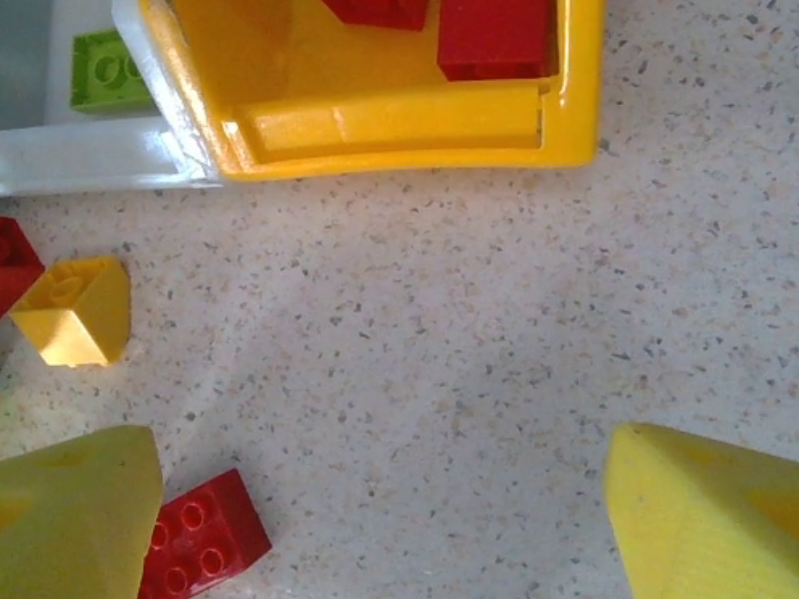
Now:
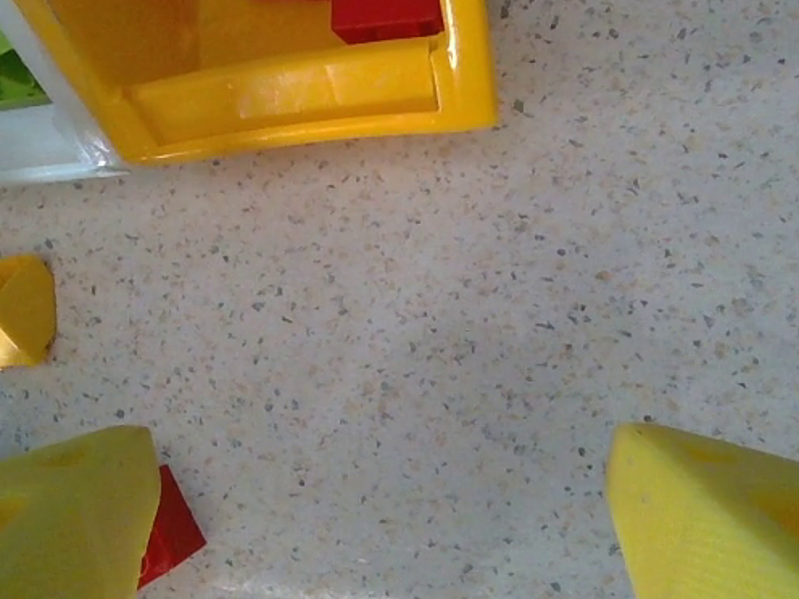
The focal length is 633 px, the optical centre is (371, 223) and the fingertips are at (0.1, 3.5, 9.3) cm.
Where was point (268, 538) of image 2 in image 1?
[335, 545]
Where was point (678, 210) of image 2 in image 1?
[757, 253]
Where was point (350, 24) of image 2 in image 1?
[454, 60]
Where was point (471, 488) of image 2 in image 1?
[540, 508]
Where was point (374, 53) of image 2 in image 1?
[484, 91]
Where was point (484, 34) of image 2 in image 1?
[596, 80]
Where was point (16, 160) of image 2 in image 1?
[110, 167]
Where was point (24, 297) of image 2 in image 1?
[104, 298]
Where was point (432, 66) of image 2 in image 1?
[541, 107]
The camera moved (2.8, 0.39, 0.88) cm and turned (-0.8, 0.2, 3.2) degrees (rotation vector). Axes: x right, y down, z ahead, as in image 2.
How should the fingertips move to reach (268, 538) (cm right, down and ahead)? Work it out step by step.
Same point in image 1: (335, 545)
Lens distortion: small
With the camera's turn undone = (335, 545) rotated by (0.8, -0.2, -3.2) degrees = (351, 536)
Shift in x = 351 − 268 = 83 px
Pixels from centre = 351 − 371 = -20 px
Depth = (focal length × move right − pixels from centre × move ahead) / shift = (633 × 2.8 − (-20) × 0.88) / 83 = (1772.4 − (-17.6)) / 83 = 1790 / 83 = 21.6 cm
Right of the camera = (x − centre x) × depth / focal length = (268 − 371) × 21.6 / 633 = -3.5 cm
Down from the camera = (y − centre y) × depth / focal length = (538 − 223) × 21.6 / 633 = 10.7 cm
Offset = (right, down, depth) − fingertips = (-3.5, 10.7, 21.6) − (0.1, 3.5, 9.3) = (-3.6, 7.2, 12.3) cm
Between the fingers? no
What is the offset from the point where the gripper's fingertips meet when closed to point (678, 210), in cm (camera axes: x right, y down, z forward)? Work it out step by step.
Same point in image 1: (757, 253)
Lens distortion: small
With the camera's turn undone = (757, 253) rotated by (0.8, -0.2, -3.2) degrees = (755, 223)
Shift in x = 755 − 678 = 77 px
Pixels from centre = 755 − 371 = 384 px
Depth = (focal length × move right − pixels from centre × move ahead) / shift = (633 × 2.8 − 384 × 0.88) / 77 = (1772.4 − 337.92) / 77 = 1434.48 / 77 = 18.6 cm
Right of the camera = (x − centre x) × depth / focal length = (678 − 371) × 18.6 / 633 = 9.0 cm
Down from the camera = (y − centre y) × depth / focal length = (210 − 223) × 18.6 / 633 = -0.4 cm
Offset = (right, down, depth) − fingertips = (9.0, -0.4, 18.6) − (0.1, 3.5, 9.3) = (8.9, -3.9, 9.3) cm
Between the fingers? no
